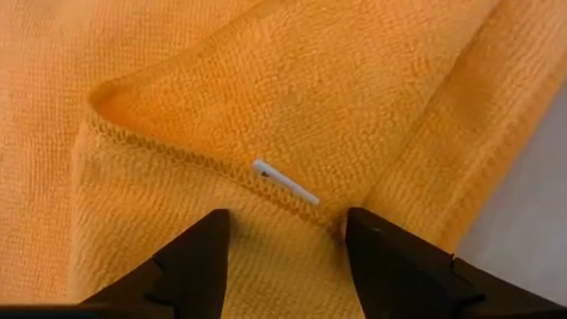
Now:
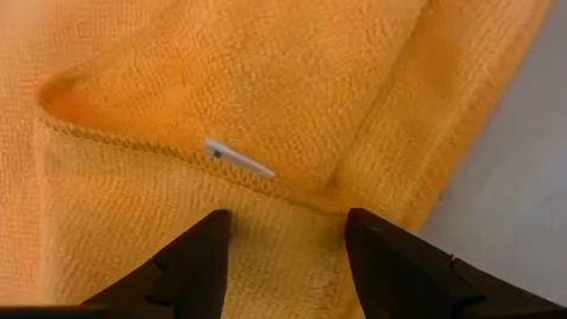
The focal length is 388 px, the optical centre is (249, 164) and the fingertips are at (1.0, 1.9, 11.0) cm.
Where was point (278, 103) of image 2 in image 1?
[320, 126]
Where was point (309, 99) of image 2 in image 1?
[351, 125]
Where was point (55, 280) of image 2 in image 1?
[87, 292]
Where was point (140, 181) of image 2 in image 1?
[181, 196]
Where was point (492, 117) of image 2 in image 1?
[524, 155]
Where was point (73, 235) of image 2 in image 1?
[108, 249]
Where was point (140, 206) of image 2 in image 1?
[177, 224]
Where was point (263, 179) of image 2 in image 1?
[302, 201]
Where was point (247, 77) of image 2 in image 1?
[293, 98]
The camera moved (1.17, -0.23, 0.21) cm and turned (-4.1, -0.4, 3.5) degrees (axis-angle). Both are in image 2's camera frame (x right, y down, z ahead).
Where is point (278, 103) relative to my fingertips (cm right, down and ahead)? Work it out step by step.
Same point in image 1: (320, 126)
Lens distortion: small
Without the rotation = (320, 126) rotated by (4.1, 0.4, -3.5) degrees = (320, 93)
Disparity in x = 320 − 278 = 42 px
Pixels from centre = 320 − 249 = 71 px
Depth = (focal length × move right − pixels from centre × move ahead) / disparity = (388 × 1.17 − 71 × 0.21) / 42 = (453.96 − 14.91) / 42 = 439.05 / 42 = 10.5 cm
Right of the camera = (x − centre x) × depth / focal length = (278 − 249) × 10.5 / 388 = 0.8 cm
Down from the camera = (y − centre y) × depth / focal length = (103 − 164) × 10.5 / 388 = -1.7 cm
Offset = (right, down, depth) − fingertips = (0.8, -1.7, 10.5) − (1.0, 1.9, 11.0) = (-0.2, -3.6, -0.5) cm
Would the fingertips close on that exact spot? no
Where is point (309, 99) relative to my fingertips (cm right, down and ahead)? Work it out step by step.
Same point in image 1: (351, 125)
Lens distortion: small
Without the rotation = (351, 125) rotated by (4.1, 0.4, -3.5) degrees = (352, 90)
Disparity in x = 352 − 309 = 43 px
Pixels from centre = 352 − 249 = 103 px
Depth = (focal length × move right − pixels from centre × move ahead) / disparity = (388 × 1.17 − 103 × 0.21) / 43 = (453.96 − 21.63) / 43 = 432.33 / 43 = 10.1 cm
Right of the camera = (x − centre x) × depth / focal length = (309 − 249) × 10.1 / 388 = 1.6 cm
Down from the camera = (y − centre y) × depth / focal length = (99 − 164) × 10.1 / 388 = -1.7 cm
Offset = (right, down, depth) − fingertips = (1.6, -1.7, 10.1) − (1.0, 1.9, 11.0) = (0.6, -3.6, -0.9) cm
Would the fingertips close on that exact spot? no
